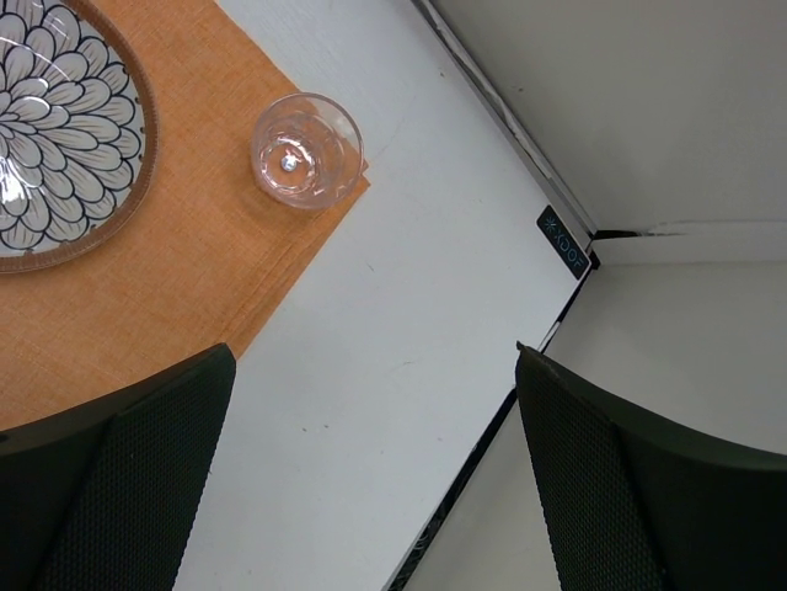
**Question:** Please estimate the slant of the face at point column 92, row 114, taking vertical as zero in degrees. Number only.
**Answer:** 78

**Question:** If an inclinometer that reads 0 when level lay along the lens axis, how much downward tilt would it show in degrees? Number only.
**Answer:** 60

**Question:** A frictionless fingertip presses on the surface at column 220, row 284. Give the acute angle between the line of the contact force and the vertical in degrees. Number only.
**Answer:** 7

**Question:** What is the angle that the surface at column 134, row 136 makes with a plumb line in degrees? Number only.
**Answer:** 50

